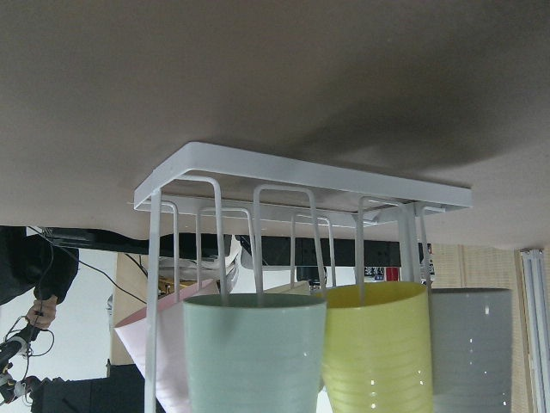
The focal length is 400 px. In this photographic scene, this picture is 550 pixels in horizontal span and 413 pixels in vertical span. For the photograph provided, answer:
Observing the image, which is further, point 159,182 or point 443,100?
point 159,182

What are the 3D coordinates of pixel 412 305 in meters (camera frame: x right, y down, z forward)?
(0.074, 0.052, 0.216)

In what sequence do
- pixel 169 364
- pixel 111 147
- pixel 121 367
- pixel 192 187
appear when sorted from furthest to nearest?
pixel 121 367 > pixel 192 187 > pixel 169 364 > pixel 111 147

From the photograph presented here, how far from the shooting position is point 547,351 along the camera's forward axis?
85.7 cm

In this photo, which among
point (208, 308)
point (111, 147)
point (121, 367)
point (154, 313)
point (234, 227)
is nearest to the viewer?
point (208, 308)

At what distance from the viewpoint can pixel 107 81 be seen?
137 millimetres

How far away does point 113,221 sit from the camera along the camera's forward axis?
461 millimetres

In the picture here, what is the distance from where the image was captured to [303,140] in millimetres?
198

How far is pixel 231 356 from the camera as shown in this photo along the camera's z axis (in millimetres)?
176

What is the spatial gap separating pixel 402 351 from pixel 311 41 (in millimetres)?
169

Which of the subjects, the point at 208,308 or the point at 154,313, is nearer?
the point at 208,308

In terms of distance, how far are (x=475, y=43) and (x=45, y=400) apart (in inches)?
46.34

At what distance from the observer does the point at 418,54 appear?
0.122 metres

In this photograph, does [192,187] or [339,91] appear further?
[192,187]

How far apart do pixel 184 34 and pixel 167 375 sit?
215mm

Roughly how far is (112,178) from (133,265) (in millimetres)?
917

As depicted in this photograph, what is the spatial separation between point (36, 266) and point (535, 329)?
4.923 feet

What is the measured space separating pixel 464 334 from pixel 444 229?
340 mm

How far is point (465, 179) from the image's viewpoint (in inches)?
11.06

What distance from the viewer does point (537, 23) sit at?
10.7 centimetres

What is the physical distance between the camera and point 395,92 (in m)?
0.148

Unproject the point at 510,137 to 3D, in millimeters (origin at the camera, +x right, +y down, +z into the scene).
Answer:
(116, -35, 196)

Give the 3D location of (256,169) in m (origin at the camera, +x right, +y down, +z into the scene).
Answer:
(-0.010, -0.021, 0.212)
